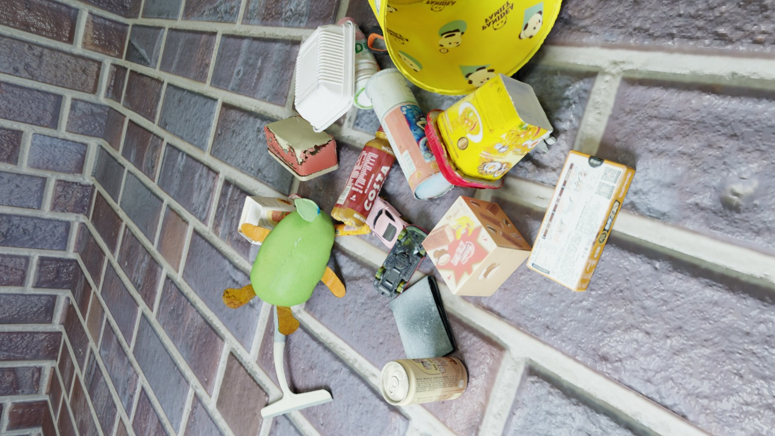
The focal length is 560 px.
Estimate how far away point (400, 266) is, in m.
0.83
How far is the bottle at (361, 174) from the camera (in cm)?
91.8
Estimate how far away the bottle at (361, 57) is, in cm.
100.6
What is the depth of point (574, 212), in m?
0.64
